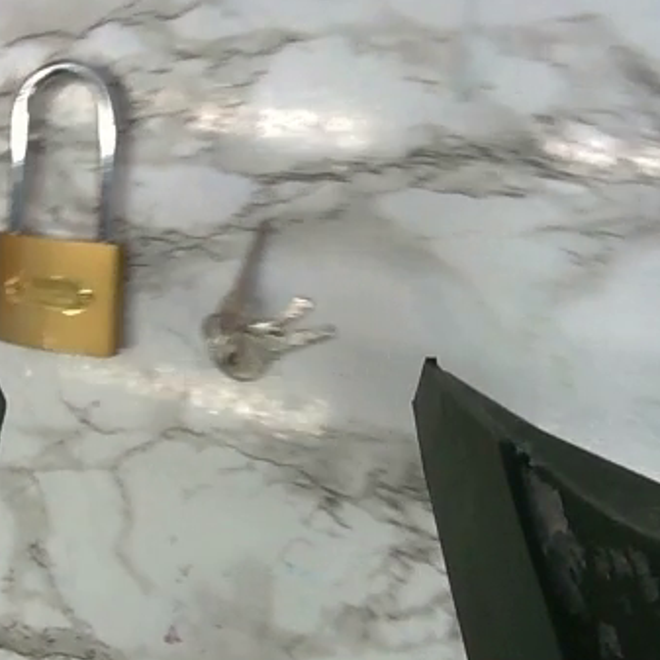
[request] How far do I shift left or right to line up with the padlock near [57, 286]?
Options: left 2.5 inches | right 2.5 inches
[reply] left 2.5 inches
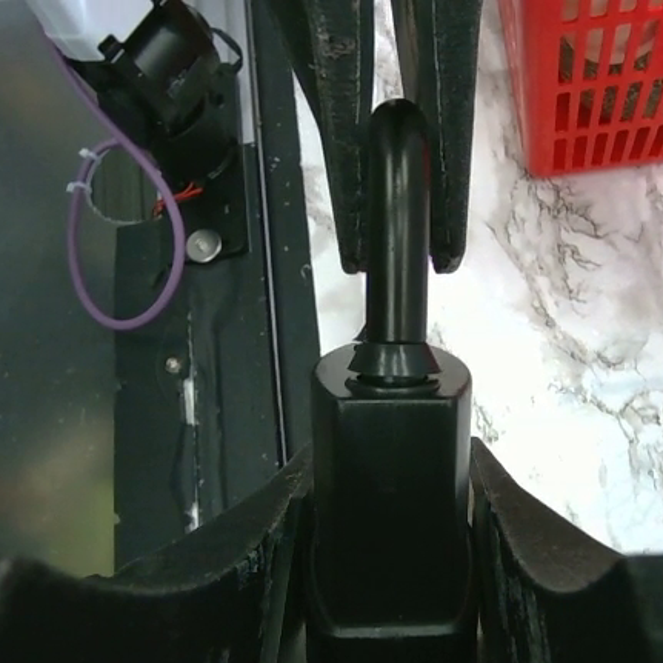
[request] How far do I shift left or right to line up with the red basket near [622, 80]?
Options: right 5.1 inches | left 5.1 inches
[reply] right 5.1 inches
